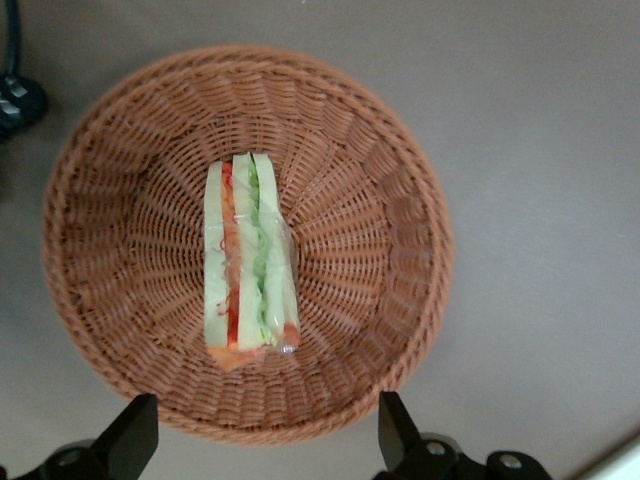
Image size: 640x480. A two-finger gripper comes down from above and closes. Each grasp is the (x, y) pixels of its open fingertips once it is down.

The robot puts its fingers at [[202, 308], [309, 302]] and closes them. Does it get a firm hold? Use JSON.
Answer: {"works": true}

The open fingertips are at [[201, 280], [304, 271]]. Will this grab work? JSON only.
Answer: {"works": true}

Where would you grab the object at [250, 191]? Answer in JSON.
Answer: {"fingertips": [[197, 258], [306, 253]]}

